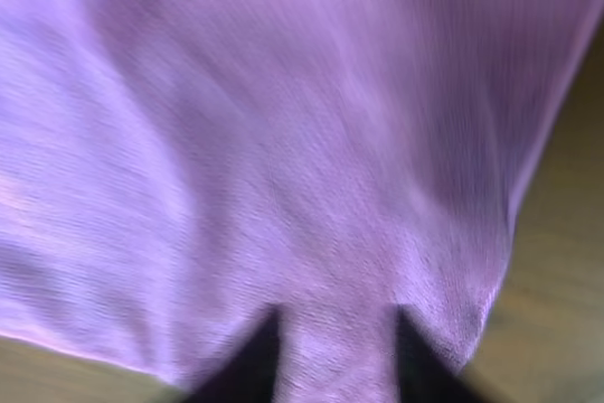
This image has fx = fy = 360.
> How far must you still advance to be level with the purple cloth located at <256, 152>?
About 5.8 centimetres
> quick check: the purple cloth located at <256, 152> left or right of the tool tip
Left
